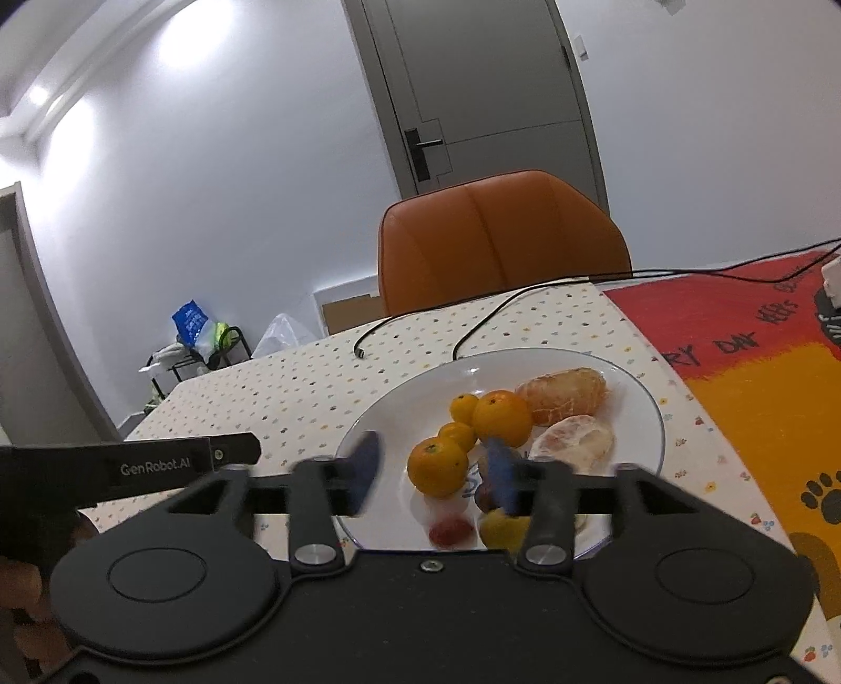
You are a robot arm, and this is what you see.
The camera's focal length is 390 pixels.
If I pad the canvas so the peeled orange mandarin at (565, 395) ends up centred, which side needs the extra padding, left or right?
Right
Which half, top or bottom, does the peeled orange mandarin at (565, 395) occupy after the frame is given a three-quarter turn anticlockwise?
Bottom
